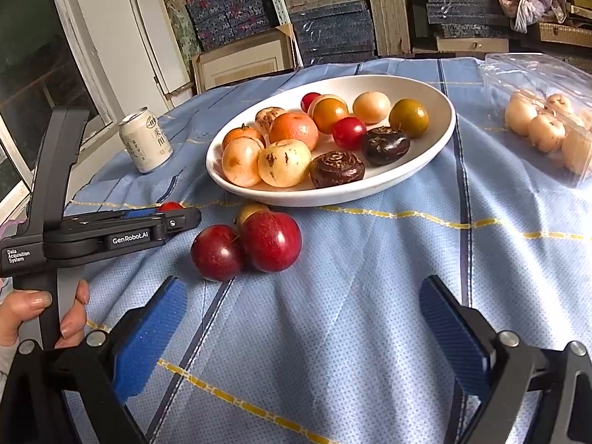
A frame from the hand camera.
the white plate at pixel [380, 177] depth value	7.2 inches
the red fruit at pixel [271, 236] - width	1.5 inches
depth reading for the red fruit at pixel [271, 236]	6.9 inches
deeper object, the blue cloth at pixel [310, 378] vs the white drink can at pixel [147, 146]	the white drink can
